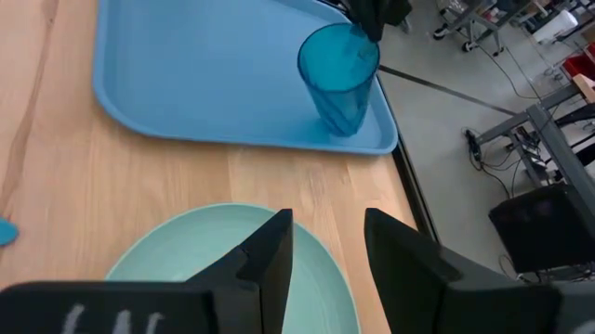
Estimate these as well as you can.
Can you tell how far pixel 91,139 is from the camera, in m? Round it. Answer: 0.29m.
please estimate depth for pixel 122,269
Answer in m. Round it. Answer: 0.24m.
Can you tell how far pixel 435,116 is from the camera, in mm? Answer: 2474mm.
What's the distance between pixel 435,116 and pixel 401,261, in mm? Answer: 2677mm.
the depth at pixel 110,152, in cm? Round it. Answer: 29cm.
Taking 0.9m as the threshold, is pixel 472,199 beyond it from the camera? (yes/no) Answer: Yes.
